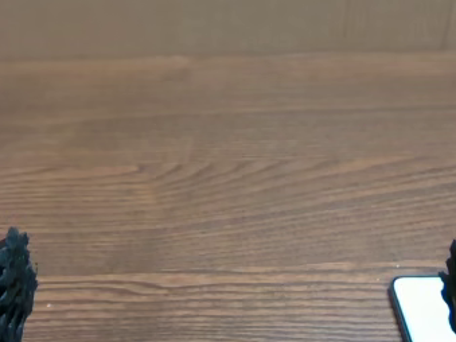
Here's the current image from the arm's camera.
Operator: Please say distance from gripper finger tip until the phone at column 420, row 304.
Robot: 22.1 cm
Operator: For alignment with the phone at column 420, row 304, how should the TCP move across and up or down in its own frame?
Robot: 10.9 cm to the right / 15.3 cm down
